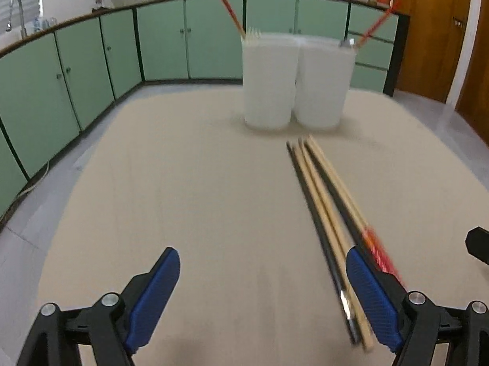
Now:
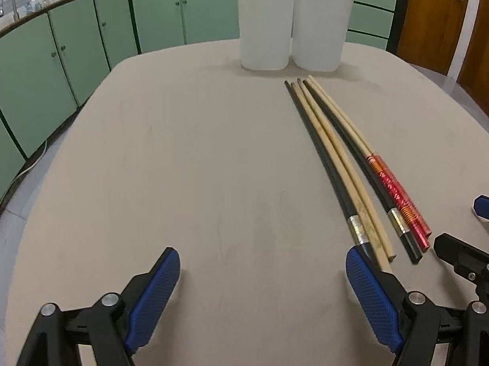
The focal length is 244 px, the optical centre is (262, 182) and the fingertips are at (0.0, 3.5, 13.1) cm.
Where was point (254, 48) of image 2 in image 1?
[258, 106]
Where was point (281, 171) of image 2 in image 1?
[282, 249]
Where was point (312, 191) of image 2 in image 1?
[309, 269]
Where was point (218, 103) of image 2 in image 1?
[224, 168]
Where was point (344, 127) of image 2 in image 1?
[341, 198]
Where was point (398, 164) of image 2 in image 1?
[389, 232]
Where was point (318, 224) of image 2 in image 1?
[311, 300]
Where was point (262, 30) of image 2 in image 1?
[266, 90]
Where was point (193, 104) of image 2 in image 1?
[200, 168]
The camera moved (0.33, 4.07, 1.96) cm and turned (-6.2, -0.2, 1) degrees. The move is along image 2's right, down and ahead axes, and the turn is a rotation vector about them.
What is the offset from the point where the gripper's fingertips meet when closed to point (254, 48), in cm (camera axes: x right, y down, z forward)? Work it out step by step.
Match in image 1: (258, 106)
Lens distortion: too large to triangulate
Estimated depth ≈ 27.7 cm
Right of the camera ≈ -1.0 cm
Down from the camera ≈ -17.1 cm
From the fingertips = (right, down, depth) - fingertips = (-1.0, -17.1, 27.7) - (0.0, 3.5, 13.1) = (-1.0, -20.6, 14.6) cm
Is that point where the fingertips would close? no
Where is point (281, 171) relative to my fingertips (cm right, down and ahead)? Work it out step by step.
Match in image 1: (282, 249)
Lens distortion: small
With the camera's turn undone = (282, 249) rotated by (6.2, 0.2, -1) degrees = (283, 221)
Disparity in y = 221 - 171 = 50 px
Pixels from centre = 221 - 182 = 39 px
Depth = (focal length × move down - pixels from centre × move ahead) / disparity = (244 × 4.07 - 39 × 1.96) / 50 = (993.08 - 76.44) / 50 = 916.64 / 50 = 18.3 cm
Right of the camera = (x - centre x) × depth / focal length = (281 - 262) × 18.3 / 244 = 1.4 cm
Down from the camera = (y - centre y) × depth / focal length = (171 - 182) × 18.3 / 244 = -0.8 cm
From the fingertips = (right, down, depth) - fingertips = (1.4, -0.8, 18.3) - (0.0, 3.5, 13.1) = (1.4, -4.3, 5.2) cm
Is that point where the fingertips would close? no
